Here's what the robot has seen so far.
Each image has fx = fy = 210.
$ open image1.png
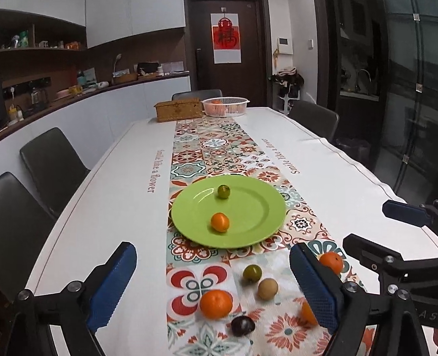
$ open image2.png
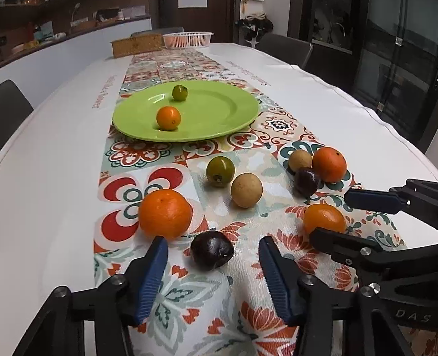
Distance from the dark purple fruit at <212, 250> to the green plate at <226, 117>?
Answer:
~20.4 cm.
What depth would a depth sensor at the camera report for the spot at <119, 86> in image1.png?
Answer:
~174.3 cm.
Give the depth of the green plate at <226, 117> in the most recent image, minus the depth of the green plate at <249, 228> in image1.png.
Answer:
-6.9 cm.
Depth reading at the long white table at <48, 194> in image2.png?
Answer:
~17.8 cm.
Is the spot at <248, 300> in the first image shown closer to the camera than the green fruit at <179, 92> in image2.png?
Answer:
Yes.
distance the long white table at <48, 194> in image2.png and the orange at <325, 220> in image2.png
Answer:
~28.1 cm.
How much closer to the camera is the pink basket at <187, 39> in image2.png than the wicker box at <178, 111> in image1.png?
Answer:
23.2 cm.
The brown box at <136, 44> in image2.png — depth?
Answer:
~80.3 cm.
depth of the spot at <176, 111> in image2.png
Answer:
~24.8 cm.
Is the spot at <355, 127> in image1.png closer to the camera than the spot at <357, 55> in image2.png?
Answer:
No.
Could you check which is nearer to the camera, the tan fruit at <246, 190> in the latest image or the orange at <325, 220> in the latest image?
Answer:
The orange.
